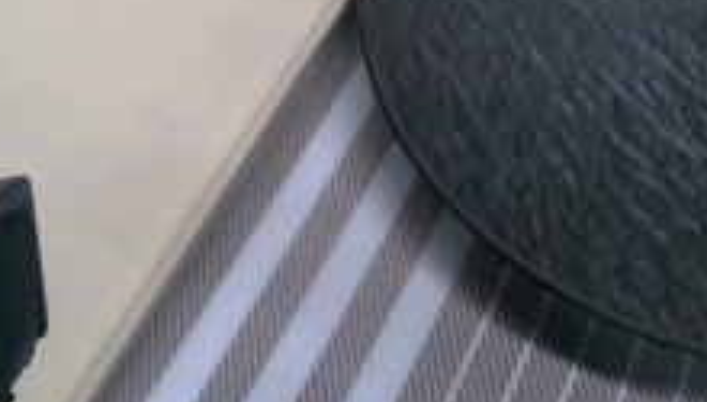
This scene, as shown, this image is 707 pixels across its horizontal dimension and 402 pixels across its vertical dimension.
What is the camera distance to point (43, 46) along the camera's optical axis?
22.5 cm

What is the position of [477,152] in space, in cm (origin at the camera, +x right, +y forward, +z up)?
(3.4, 19.3, 1.3)

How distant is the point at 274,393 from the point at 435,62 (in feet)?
0.339

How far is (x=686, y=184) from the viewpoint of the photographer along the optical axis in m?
0.197

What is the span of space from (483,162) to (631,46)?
6.7 cm

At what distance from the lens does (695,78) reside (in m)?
0.212

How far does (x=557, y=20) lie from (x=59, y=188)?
0.161m

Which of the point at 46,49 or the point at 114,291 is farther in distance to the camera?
the point at 46,49

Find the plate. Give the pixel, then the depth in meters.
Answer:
(666, 46), 0.217 meters

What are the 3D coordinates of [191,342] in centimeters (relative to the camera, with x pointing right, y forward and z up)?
(-4.4, 19.0, -3.8)

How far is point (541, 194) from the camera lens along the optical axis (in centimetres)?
19.0

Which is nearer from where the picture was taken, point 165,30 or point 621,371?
point 621,371

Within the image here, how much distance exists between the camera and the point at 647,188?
0.197m

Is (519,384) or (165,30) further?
(165,30)

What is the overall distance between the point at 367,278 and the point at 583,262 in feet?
0.188

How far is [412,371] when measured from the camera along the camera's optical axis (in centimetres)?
18.9

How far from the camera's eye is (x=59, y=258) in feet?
0.645

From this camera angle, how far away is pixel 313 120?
0.713ft
